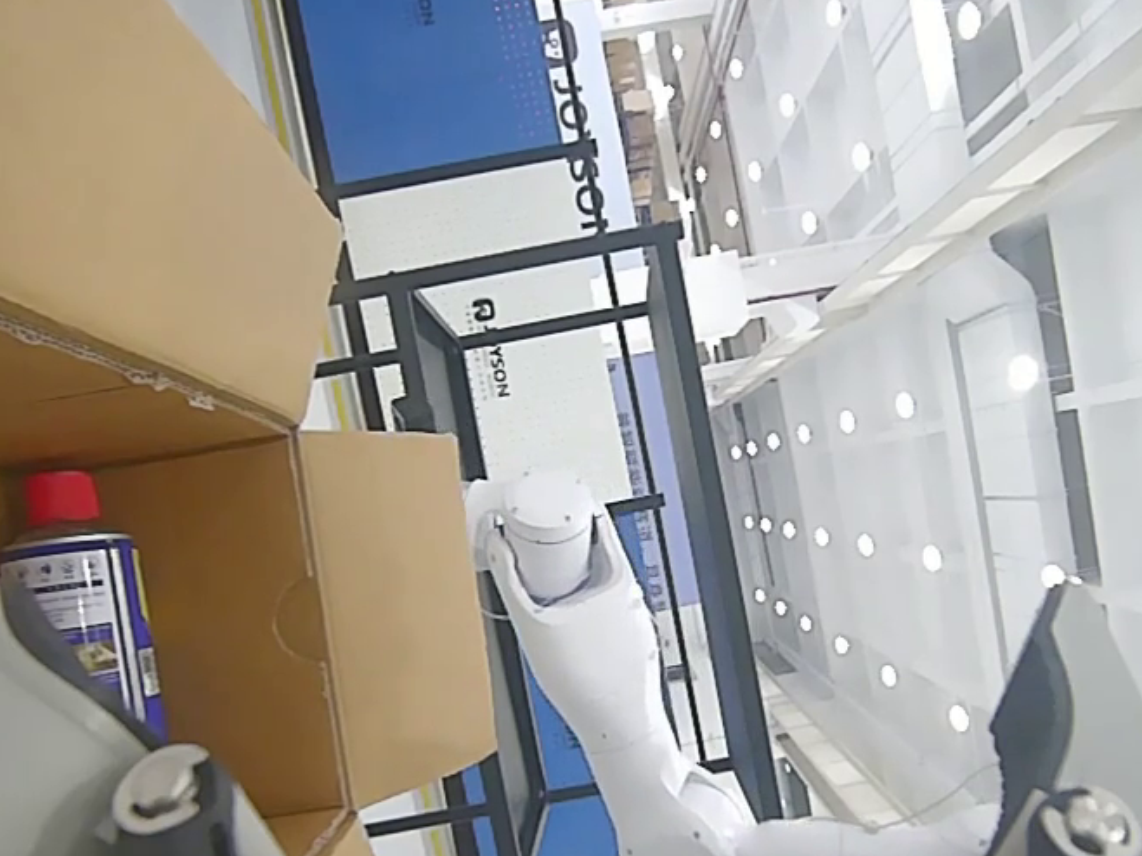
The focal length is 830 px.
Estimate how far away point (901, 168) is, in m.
5.53
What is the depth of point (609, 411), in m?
3.29
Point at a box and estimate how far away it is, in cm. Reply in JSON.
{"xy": [90, 269], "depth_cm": 26.7}
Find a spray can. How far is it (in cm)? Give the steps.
Location: (84, 574)
Edge pixels: (24, 490), (162, 712)
Size in pixels = √((162 − 24)² + (712 − 490)²) = 261 px
Real size ≈ 13.8 cm
Depth = focal length × real size / size in pixels = 830 × 13.8 / 261 = 43.9 cm
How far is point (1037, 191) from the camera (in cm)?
499.5
